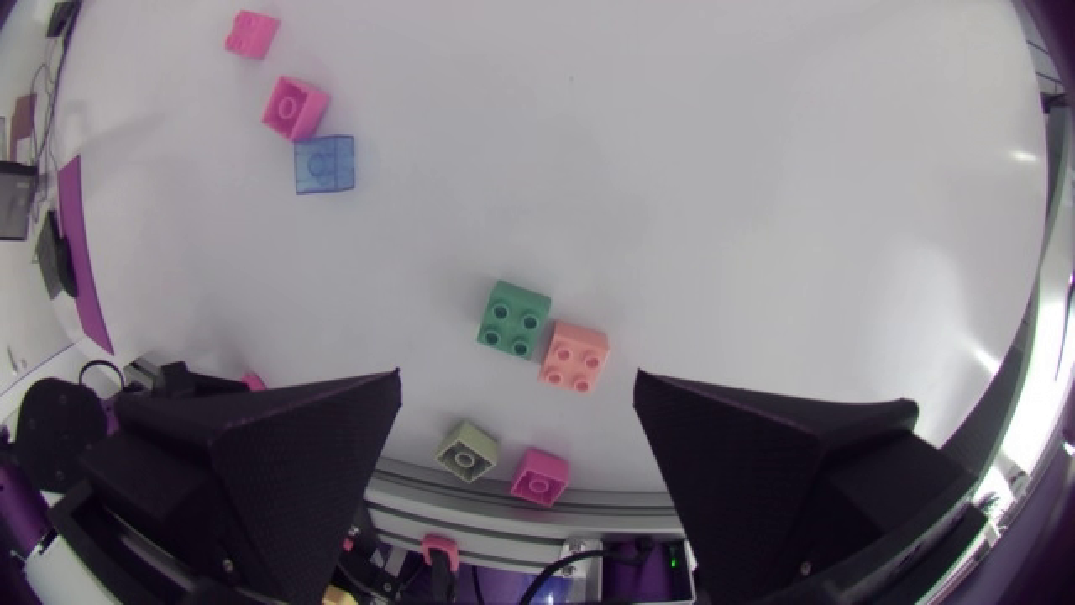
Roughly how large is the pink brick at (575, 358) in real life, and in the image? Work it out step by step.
True span: about 3.4 cm
Endpoints: (567, 387), (584, 329)
Span in pixels = sqrt((584 - 567)^2 + (387 - 329)^2) = 60 px
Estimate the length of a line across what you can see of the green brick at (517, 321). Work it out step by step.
True span: about 3.0 cm
Endpoints: (486, 310), (542, 330)
Span in pixels = sqrt((542 - 486)^2 + (330 - 310)^2) = 59 px
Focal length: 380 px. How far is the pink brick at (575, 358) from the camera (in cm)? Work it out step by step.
Distance from the camera = focal length * true span / span in pixels = 380 * 3.4 / 60 = 21.5 cm
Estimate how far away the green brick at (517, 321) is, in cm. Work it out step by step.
Distance from the camera = focal length * true span / span in pixels = 380 * 3.0 / 59 = 19.3 cm
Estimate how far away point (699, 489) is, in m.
0.067
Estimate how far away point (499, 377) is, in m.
0.233
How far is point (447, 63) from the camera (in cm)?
17.7
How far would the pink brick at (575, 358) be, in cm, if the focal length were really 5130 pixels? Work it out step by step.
Distance from the camera = focal length * true span / span in pixels = 5130 * 3.4 / 60 = 290.7 cm
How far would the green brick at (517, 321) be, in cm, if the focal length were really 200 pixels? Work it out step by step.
Distance from the camera = focal length * true span / span in pixels = 200 * 3.0 / 59 = 10.2 cm
